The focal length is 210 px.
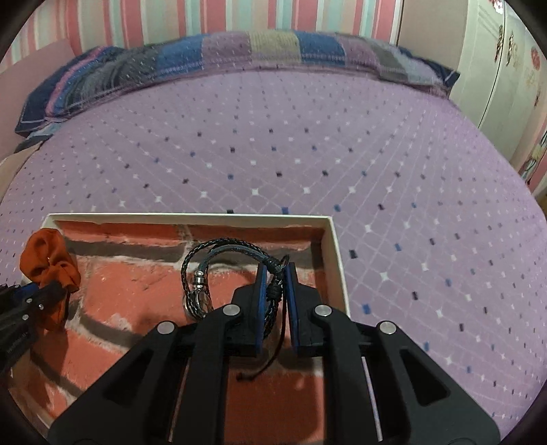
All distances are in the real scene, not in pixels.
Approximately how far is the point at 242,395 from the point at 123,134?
1.453 ft

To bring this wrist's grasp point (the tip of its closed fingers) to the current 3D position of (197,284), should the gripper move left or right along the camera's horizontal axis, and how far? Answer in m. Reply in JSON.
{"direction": "left", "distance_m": 0.049}

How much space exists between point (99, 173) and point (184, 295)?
0.842 feet

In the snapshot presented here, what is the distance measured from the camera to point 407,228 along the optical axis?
19.1 cm

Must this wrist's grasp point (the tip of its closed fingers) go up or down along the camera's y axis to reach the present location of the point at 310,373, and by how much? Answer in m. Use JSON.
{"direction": "down", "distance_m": 0.069}

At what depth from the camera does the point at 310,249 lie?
0.173 m

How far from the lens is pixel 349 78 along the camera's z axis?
0.545 meters

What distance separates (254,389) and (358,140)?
325mm

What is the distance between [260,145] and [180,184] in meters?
0.113

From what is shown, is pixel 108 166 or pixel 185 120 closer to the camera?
pixel 108 166

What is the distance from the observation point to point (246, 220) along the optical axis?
0.159 metres

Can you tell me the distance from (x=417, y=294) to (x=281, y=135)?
25.6 cm

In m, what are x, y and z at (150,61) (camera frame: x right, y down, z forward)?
(-0.421, -0.536, 0.483)

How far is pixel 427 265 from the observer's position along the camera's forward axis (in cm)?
16.4

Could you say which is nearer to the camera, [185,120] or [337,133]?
[337,133]

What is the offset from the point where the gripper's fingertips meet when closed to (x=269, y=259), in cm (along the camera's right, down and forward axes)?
(-0.3, -1.0, 0.3)

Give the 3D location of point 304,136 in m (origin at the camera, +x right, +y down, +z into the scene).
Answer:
(0.044, -0.116, 0.284)

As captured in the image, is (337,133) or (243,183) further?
(337,133)

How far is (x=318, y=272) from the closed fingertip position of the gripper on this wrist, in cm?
4.8

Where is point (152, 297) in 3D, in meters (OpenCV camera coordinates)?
(-0.096, 0.064, 0.141)

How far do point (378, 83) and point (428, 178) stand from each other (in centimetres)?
53.5

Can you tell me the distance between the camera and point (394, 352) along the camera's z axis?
4.8 centimetres

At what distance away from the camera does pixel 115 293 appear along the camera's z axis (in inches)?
5.45

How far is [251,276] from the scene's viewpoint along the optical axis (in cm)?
15.7

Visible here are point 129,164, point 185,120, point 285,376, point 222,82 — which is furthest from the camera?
point 222,82

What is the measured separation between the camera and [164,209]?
195mm

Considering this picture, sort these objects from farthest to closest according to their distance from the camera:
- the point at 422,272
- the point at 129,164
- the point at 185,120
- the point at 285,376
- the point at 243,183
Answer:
the point at 185,120
the point at 129,164
the point at 243,183
the point at 422,272
the point at 285,376
